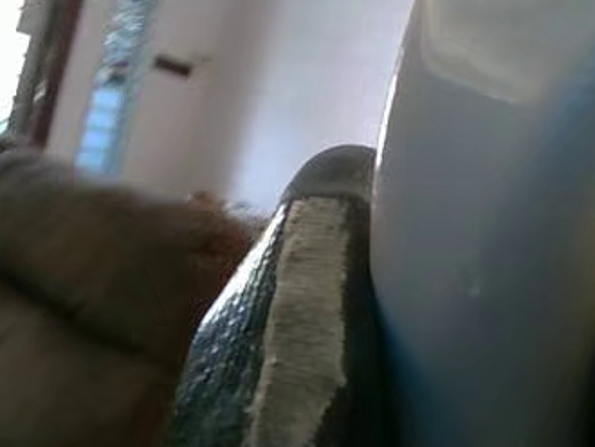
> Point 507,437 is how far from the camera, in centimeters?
~6.1cm.
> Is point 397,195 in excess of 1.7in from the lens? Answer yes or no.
Yes.
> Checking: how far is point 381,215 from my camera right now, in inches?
~2.4in.
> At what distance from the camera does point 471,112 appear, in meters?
~0.058m.
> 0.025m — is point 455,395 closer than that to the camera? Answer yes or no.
No.
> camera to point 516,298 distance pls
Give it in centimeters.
~5.8cm.
